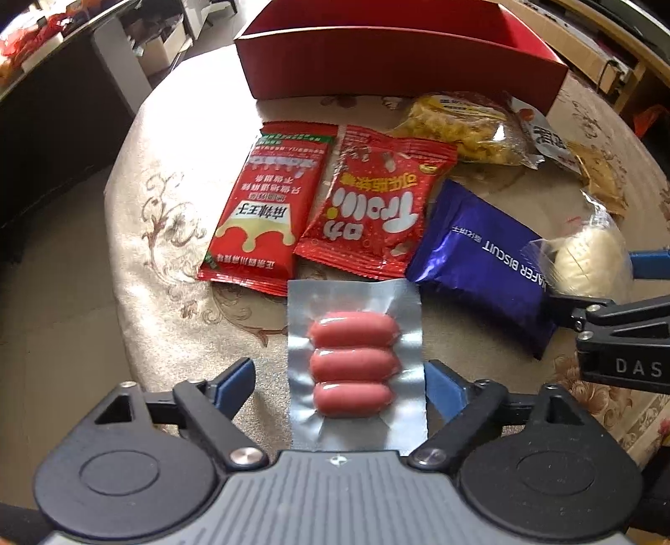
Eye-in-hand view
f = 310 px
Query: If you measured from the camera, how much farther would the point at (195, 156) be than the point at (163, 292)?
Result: The gap is 40 mm.
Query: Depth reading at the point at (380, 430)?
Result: Somewhere near 130 mm.
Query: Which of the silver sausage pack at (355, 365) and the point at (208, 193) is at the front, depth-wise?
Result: Looks like the silver sausage pack at (355, 365).
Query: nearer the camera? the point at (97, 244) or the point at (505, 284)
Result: The point at (505, 284) is nearer the lens.
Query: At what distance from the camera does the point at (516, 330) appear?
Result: Estimated at 144 mm.
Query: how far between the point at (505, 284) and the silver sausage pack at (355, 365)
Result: Roughly 88 mm in a straight line.
